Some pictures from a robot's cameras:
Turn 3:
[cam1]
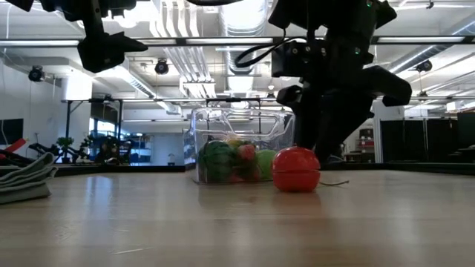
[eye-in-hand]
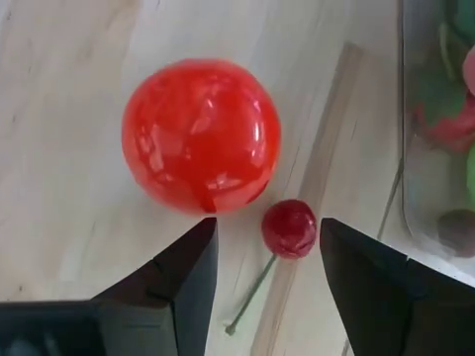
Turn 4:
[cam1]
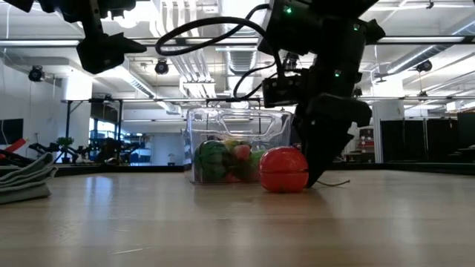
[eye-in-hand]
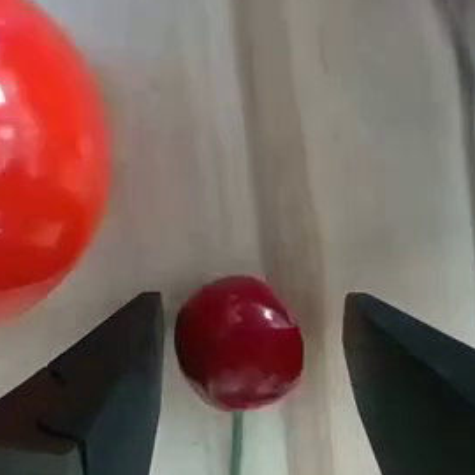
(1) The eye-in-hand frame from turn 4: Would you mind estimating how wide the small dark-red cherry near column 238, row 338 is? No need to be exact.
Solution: approx. 0.02 m
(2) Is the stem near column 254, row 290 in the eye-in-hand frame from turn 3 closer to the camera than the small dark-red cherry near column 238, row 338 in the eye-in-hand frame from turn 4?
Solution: no
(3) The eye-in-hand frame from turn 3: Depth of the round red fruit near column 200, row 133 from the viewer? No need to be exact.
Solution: approx. 0.09 m
